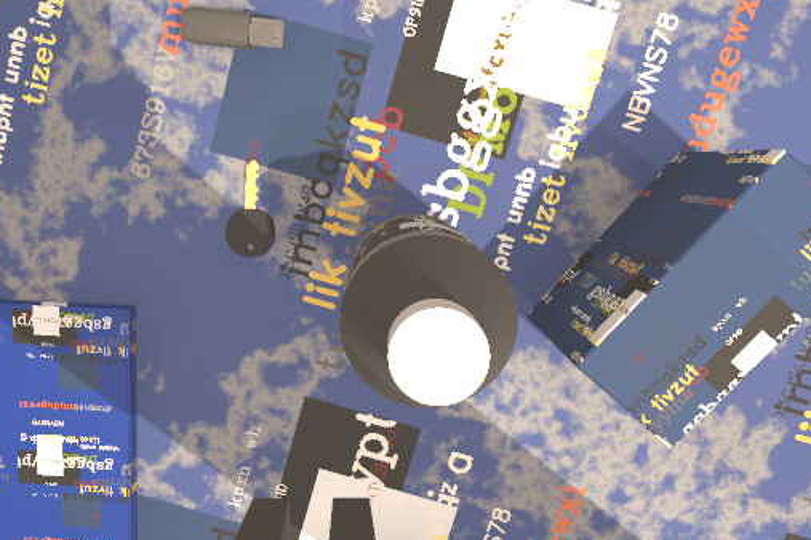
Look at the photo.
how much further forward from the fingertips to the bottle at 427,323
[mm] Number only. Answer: 75
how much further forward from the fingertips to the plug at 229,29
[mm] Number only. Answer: 199
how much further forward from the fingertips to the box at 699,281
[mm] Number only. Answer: 126
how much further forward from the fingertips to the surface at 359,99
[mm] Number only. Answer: 211
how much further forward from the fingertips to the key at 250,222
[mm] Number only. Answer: 210
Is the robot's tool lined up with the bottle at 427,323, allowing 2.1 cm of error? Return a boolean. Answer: false
